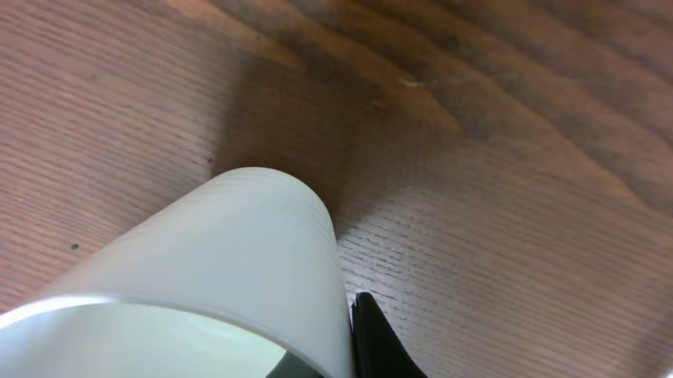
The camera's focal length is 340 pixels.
So how far away from us is the spot at pixel (334, 101) in this picture in millimetres?
=> approx. 125 mm
Depth-wise, which is further back, the spot at pixel (288, 149) or the spot at pixel (527, 349)?
=> the spot at pixel (527, 349)
I'd like the distance from the camera to the spot at pixel (43, 145). Give it in millimetres.
=> approx. 142 mm
Next, the distance between the spot at pixel (445, 195) and the spot at pixel (533, 218). Give it in millimetres.
=> approx. 37 mm
Looking at this photo, what's the depth of the spot at pixel (533, 218) in millimetres?
=> approx. 135 mm
What depth would a depth sensor at the camera report for the spot at pixel (261, 159) in millimetres?
=> approx. 136 mm
